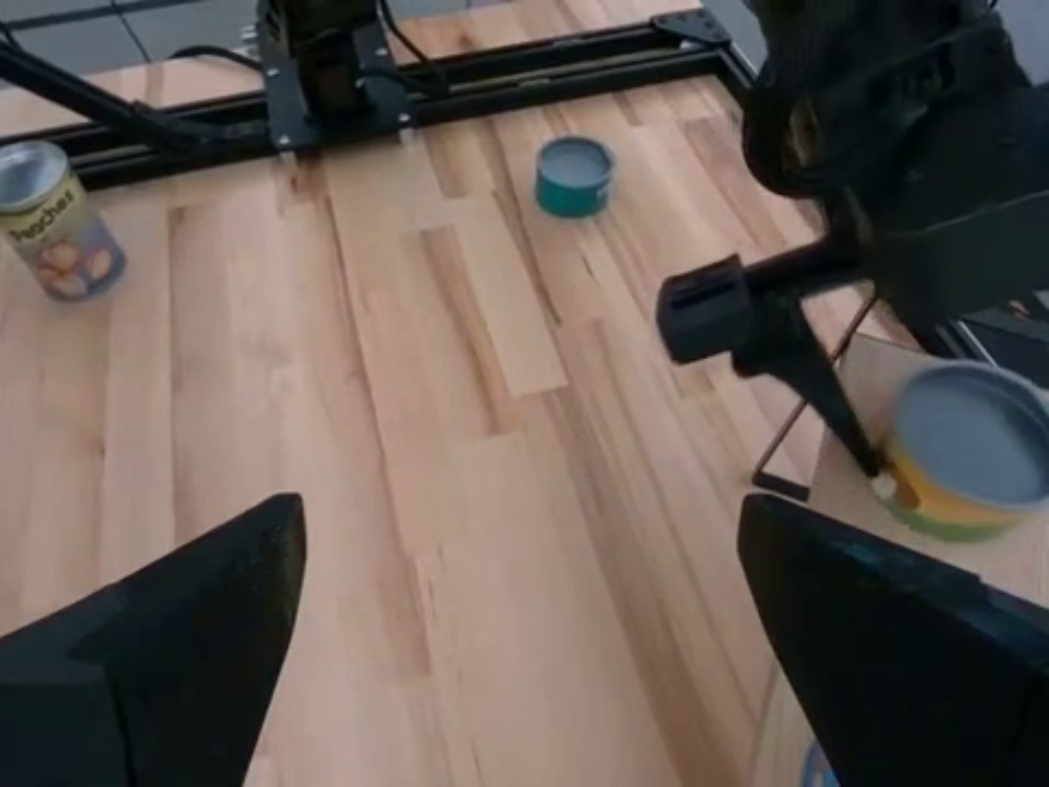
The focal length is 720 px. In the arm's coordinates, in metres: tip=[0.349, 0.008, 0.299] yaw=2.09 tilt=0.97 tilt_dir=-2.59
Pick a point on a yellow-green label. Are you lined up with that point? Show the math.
Yellow-green label: at (964, 503)
Going straight down, the gripper lands at: (518, 786)
Offset right in the image: about 0.165 m
Offset up in the image: about 0.071 m
Image right, in the arm's axes = (cos(yaw), sin(yaw)) = (cos(2.09), sin(2.09)) = (-0.496, 0.868)
Image up, in the arm's axes = (-sin(yaw), cos(yaw)) = (-0.868, -0.496)
Move = offset right * image right + offset up * image up = 0.165 * (-0.496, 0.868) + 0.071 * (-0.868, -0.496) = (-0.143, 0.108) m
Goal = tip + move = (0.349, 0.008) + (-0.143, 0.108) = (0.206, 0.116) m
Length of the move = sqrt((-0.143)^2 + 0.108^2) = 0.179 m
Lined up (within 0.02 m)? 0.179 >= 0.02, so no
